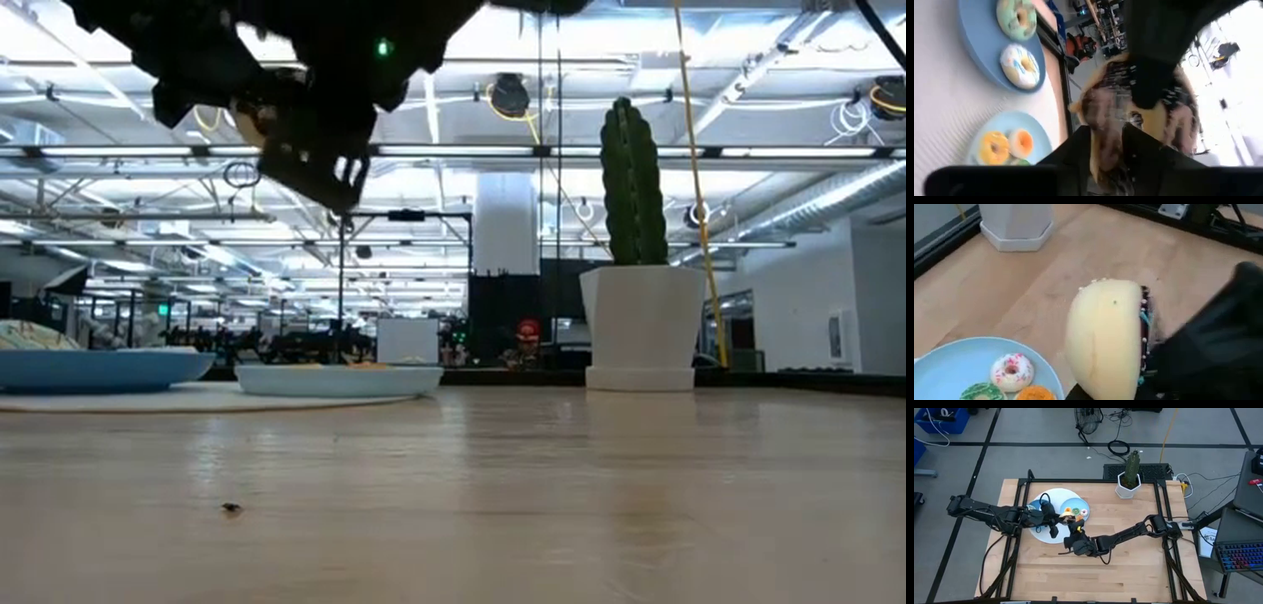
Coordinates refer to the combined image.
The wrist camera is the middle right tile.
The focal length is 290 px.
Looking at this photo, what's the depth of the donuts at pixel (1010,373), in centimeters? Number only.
32.7
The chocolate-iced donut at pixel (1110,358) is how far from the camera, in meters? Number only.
0.086
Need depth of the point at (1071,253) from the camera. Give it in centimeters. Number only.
52.5
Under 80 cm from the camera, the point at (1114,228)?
Yes
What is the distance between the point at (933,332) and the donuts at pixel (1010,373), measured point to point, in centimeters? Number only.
12.9
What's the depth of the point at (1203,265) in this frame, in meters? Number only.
0.549
